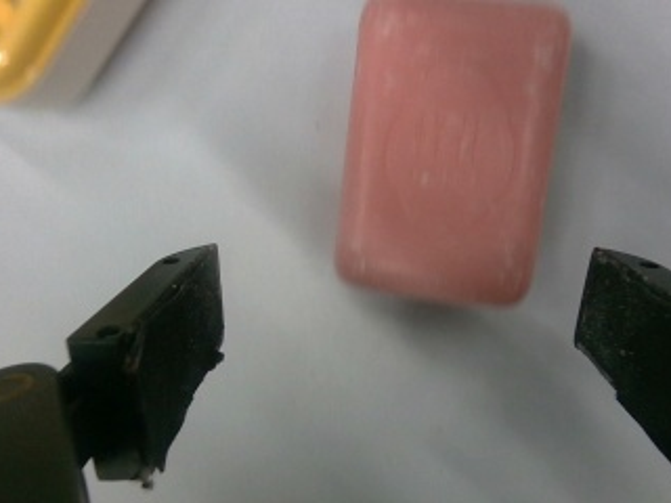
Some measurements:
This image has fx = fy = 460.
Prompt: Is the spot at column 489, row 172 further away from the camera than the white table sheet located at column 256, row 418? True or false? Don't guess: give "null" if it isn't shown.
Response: false

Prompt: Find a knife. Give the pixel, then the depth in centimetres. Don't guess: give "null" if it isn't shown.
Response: null

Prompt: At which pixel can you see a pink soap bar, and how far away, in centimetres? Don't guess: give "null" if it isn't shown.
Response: column 453, row 147, 11.2 cm

